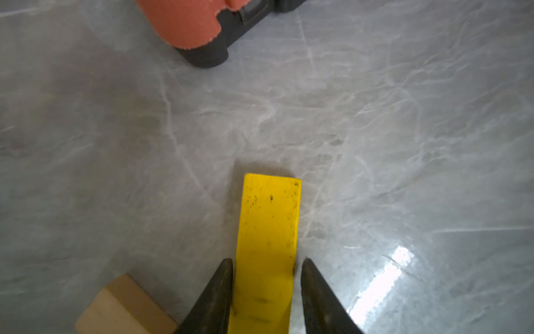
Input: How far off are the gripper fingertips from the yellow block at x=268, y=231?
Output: Estimated at 0.8 in.
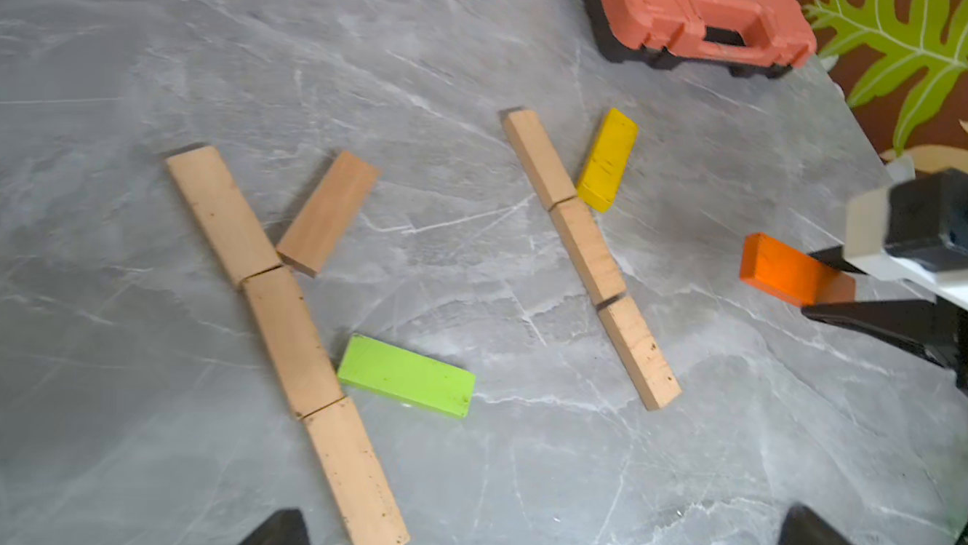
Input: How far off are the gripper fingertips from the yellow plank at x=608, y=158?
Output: Estimated at 13.4 in.
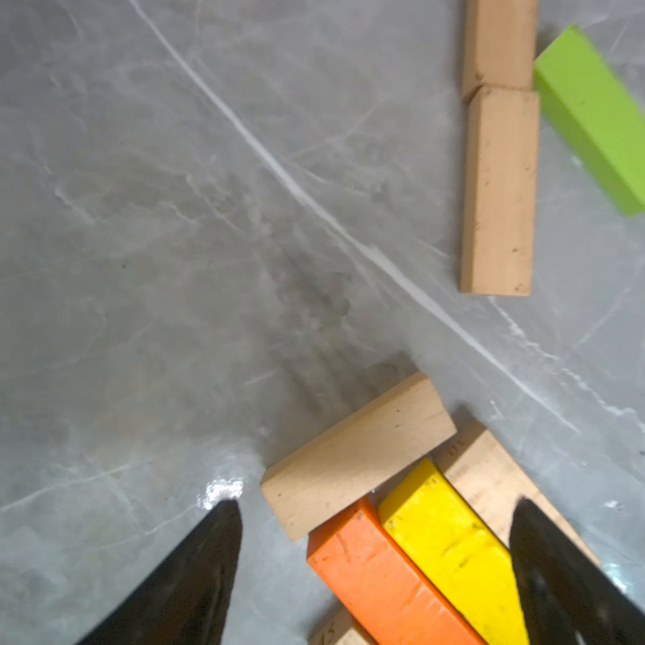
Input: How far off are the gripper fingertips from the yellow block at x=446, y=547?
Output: Estimated at 2.6 in.
